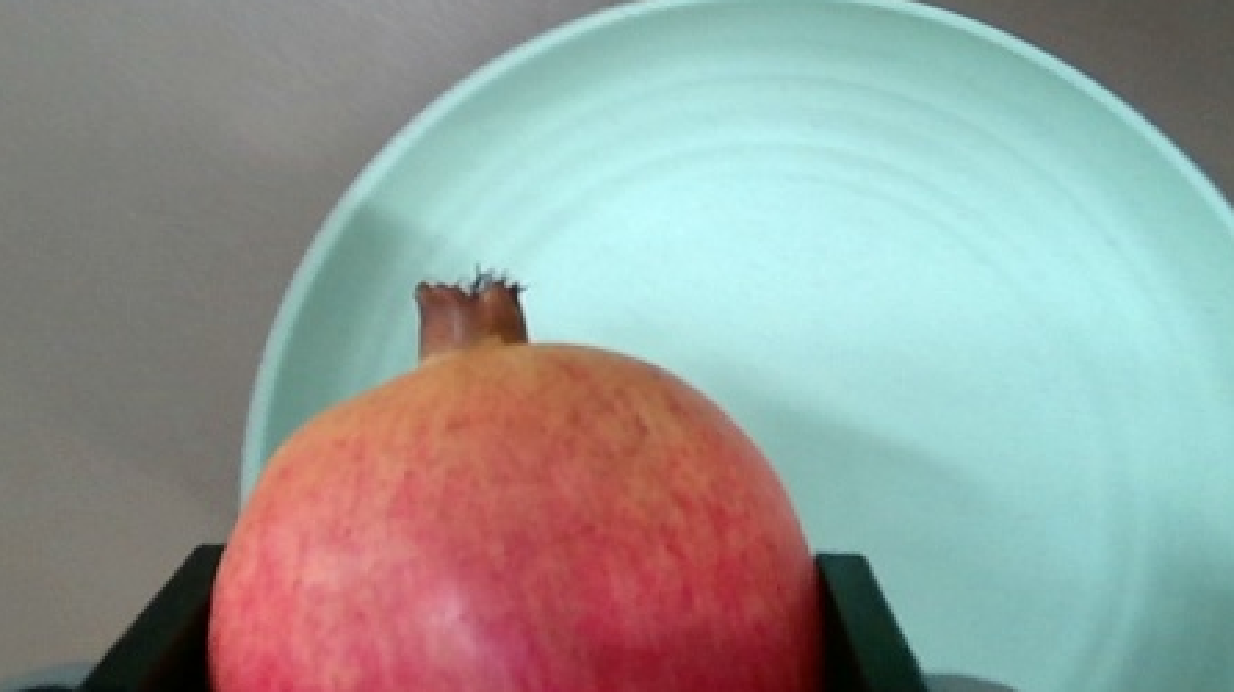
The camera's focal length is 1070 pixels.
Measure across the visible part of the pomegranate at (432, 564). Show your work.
Actual size ≈ 7.2 cm
Opposite edges: (222, 564), (812, 564)
Size in the image = 812 - 222 = 590 px
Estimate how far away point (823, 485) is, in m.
0.243
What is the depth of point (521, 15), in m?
0.256
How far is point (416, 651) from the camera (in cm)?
11.1
